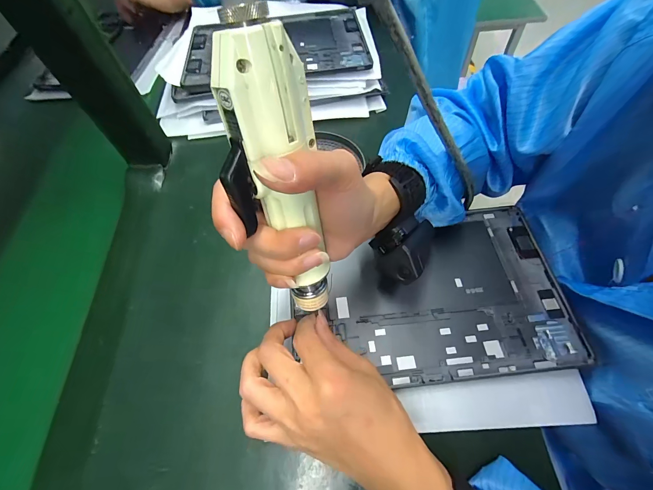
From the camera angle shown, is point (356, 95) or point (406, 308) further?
point (356, 95)

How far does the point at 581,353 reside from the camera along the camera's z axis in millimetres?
265

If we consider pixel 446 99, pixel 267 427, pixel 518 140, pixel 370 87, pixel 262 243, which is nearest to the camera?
pixel 262 243

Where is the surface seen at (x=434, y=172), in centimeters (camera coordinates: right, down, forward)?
(8.8, -5.9, 25.0)

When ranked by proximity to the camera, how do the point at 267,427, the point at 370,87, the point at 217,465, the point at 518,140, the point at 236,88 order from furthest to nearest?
the point at 370,87 → the point at 518,140 → the point at 217,465 → the point at 267,427 → the point at 236,88

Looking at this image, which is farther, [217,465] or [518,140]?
[518,140]

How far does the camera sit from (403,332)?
27.8cm

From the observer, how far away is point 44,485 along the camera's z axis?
0.233 metres

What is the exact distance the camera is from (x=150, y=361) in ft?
0.879

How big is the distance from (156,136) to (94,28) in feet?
0.358

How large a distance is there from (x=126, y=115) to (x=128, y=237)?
0.131m

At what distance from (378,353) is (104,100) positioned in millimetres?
365

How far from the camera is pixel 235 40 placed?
120mm

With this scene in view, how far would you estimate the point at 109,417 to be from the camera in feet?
0.810

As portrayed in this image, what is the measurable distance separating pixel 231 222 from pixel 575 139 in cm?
27.0

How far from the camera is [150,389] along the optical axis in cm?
25.6

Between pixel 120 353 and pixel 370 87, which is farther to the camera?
pixel 370 87

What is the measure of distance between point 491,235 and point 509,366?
133 mm

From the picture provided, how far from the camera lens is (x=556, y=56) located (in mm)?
235

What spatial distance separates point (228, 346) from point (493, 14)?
3.913 feet

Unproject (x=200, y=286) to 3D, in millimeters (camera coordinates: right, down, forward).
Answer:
(-125, 41, 303)

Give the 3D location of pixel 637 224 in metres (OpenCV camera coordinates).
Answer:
(0.230, -0.015, 0.227)

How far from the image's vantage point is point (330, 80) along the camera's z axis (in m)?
0.413
